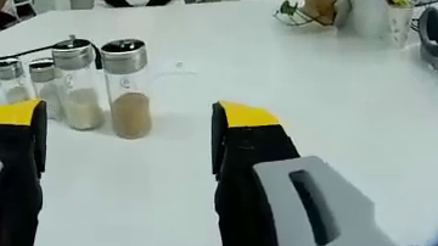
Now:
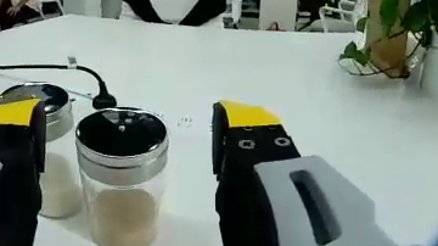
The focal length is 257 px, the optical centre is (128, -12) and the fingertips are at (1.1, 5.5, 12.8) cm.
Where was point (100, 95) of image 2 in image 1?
[98, 59]
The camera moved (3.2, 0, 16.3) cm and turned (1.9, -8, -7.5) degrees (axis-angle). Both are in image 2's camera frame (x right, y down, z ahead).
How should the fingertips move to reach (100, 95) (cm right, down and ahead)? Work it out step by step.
In image 1: (98, 59)
Lens distortion: too large to triangulate
Estimated depth ~ 35.8 cm
Right of the camera ~ -4.2 cm
Down from the camera ~ 15.9 cm
Offset = (right, down, depth) - fingertips = (-4.2, 15.9, 35.8) - (1.1, 5.5, 12.8) = (-5.3, 10.4, 23.0) cm
Is that point where the fingertips would close? no
